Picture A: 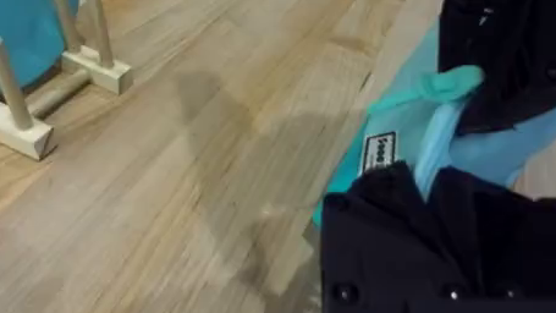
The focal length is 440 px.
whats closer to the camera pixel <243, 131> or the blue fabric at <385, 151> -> the blue fabric at <385, 151>
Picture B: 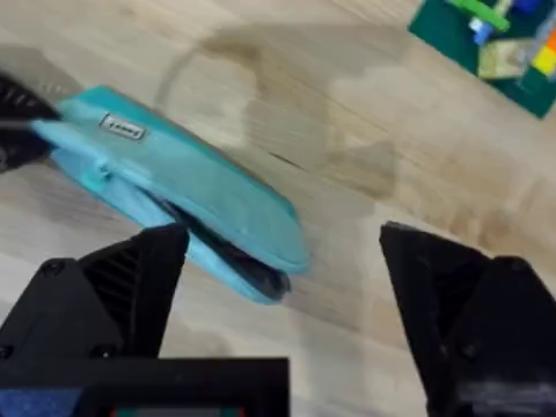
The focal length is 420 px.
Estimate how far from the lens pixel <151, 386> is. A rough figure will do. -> 9 centimeters
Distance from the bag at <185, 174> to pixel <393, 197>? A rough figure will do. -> 20 centimeters
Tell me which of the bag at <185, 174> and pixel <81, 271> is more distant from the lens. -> the bag at <185, 174>
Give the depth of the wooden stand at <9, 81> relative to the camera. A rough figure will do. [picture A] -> 23 centimeters
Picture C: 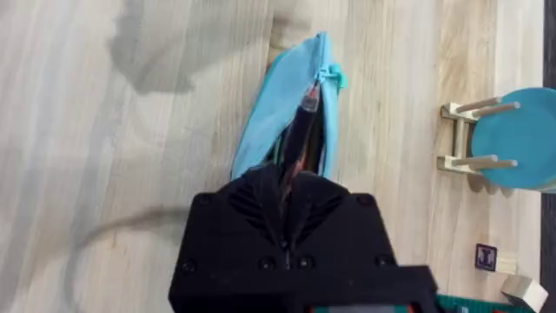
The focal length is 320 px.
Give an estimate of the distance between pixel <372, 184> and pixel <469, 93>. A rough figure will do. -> 19 centimeters
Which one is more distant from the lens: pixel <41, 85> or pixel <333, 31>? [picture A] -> pixel <333, 31>
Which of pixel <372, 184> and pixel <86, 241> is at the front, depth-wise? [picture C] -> pixel <86, 241>
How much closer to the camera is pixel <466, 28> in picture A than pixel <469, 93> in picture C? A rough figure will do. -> 23 centimeters
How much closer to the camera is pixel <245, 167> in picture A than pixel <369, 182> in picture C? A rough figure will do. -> 9 centimeters
